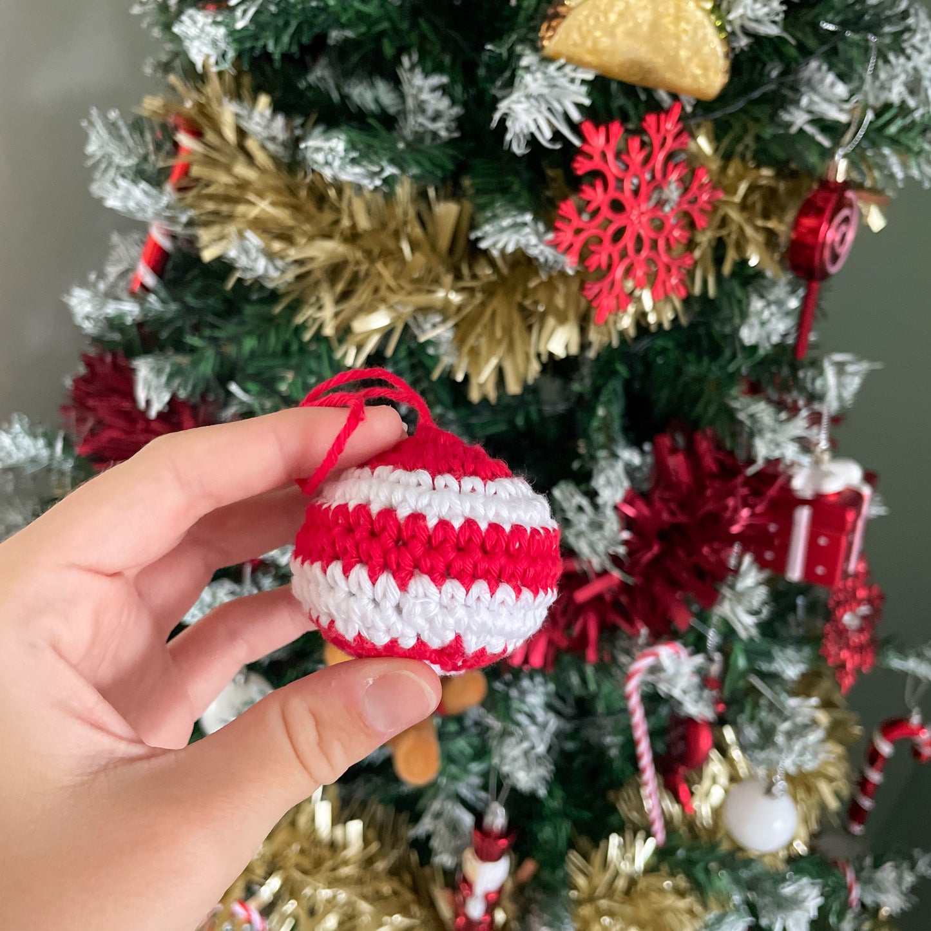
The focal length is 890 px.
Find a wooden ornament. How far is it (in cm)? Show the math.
Location: (424, 734)
Edge pixels: (431, 780), (441, 680)
Apparent size = √((441 - 431)² + (780 - 680)²) = 100 px
Physical size ≈ 5.2 cm
Distance from the camera = focal length × physical size / apparent size = 890 × 5.2 / 100 = 46.3 cm
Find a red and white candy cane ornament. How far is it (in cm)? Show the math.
Location: (644, 731)
Edge pixels: (646, 649), (657, 844)
Apparent size = √((657 - 646)² + (844 - 649)²) = 195 px
Physical size ≈ 9.9 cm
Distance from the camera = focal length × physical size / apparent size = 890 × 9.9 / 195 = 45.2 cm
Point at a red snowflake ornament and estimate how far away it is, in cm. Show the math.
Location: (635, 213)
Edge pixels: (604, 321), (654, 113)
Apparent size = √((654 - 604)² + (321 - 113)²) = 214 px
Physical size ≈ 9.2 cm
Distance from the camera = focal length × physical size / apparent size = 890 × 9.2 / 214 = 38.3 cm
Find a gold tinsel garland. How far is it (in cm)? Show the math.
Location: (427, 252)
Edge pixels: (185, 206), (776, 266)
Apparent size = √((776 - 185)² + (266 - 206)²) = 594 px
Physical size ≈ 26.9 cm
Distance from the camera = focal length × physical size / apparent size = 890 × 26.9 / 594 = 40.3 cm
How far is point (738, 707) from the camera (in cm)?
49.6
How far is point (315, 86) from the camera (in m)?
0.429
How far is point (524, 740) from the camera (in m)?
0.478
